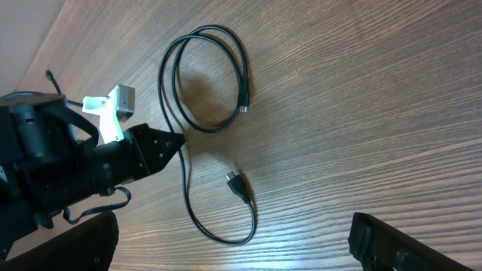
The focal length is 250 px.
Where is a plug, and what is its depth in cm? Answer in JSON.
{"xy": [236, 184], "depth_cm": 35.8}
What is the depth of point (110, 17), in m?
0.445
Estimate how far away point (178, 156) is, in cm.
41.9
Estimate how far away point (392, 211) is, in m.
0.264
